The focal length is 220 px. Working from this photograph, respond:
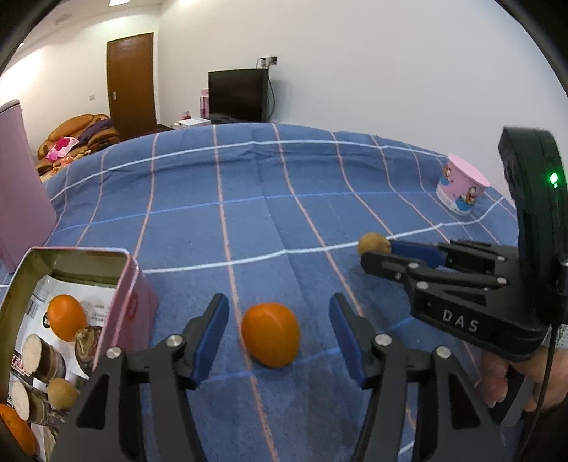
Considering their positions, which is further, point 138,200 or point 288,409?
point 138,200

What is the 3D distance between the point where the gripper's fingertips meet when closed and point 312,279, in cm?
5.1

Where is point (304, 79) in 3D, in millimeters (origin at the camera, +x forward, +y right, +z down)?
(1096, 168, -1048)

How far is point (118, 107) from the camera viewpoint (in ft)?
7.990

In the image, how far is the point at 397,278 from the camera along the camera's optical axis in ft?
0.412

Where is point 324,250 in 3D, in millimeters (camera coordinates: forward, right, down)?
(199, 43, 7)

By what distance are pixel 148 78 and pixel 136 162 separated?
13.788 ft

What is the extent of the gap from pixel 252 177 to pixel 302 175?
69mm

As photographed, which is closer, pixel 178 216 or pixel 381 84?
pixel 178 216

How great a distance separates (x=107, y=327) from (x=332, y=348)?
0.137 m

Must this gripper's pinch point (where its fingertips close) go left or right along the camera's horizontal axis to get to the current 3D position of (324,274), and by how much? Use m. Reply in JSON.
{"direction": "right", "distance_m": 0.039}

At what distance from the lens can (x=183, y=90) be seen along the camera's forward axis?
220.6 centimetres

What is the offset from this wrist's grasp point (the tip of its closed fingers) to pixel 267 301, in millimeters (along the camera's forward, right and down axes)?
(25, -7, 8)

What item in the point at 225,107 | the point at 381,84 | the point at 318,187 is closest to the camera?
the point at 318,187

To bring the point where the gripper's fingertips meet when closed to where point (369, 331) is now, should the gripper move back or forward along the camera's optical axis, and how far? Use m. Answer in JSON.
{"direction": "back", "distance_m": 0.051}

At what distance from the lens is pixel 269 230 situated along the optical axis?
0.212 m

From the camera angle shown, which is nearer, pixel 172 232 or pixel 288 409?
pixel 288 409

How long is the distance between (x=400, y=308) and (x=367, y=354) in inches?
4.44

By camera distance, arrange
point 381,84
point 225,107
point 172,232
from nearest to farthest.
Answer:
point 172,232 → point 381,84 → point 225,107

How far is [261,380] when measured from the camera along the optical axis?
11.2 cm

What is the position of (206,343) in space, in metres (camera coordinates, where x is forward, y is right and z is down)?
(0.078, -0.029, 0.041)

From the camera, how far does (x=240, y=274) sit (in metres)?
0.171

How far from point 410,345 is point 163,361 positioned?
162 millimetres

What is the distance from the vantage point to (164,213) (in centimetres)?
21.9

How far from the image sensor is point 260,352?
0.360 ft

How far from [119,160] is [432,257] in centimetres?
38.4

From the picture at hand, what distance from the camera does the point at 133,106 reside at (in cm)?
264.4
